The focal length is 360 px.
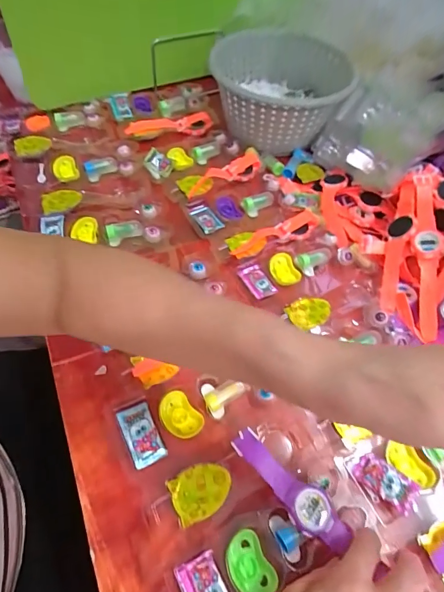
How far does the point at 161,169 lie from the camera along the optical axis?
55.7cm

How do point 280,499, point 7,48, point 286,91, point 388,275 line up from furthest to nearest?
point 286,91 → point 7,48 → point 388,275 → point 280,499

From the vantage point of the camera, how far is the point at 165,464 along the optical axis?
13.03 inches

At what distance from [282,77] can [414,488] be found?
69.4cm

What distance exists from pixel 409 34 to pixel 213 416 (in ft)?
2.100

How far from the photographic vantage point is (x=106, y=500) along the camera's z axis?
1.045ft

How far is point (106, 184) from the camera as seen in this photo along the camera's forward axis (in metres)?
0.544

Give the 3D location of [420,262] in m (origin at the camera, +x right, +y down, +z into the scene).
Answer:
(0.249, -0.043, 0.457)

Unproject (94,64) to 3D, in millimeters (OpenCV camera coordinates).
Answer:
(-189, -342, 538)

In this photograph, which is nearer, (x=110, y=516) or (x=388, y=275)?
(x=110, y=516)

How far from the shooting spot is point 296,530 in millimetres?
302

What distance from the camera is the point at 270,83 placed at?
691 mm

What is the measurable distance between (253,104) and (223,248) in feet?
0.767

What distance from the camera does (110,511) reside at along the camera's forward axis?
1.032 feet

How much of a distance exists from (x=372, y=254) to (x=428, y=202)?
0.097m

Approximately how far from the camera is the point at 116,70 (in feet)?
1.825

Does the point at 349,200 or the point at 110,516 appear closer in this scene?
the point at 110,516

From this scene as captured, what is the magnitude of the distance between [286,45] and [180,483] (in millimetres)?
711

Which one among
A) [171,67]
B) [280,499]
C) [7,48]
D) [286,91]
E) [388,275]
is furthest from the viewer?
[171,67]

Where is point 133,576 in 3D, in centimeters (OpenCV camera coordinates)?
(-7.1, 22.6, 29.3)

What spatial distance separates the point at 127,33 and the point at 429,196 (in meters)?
0.418

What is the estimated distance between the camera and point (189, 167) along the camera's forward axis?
1.890 feet

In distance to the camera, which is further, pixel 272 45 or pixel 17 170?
pixel 272 45
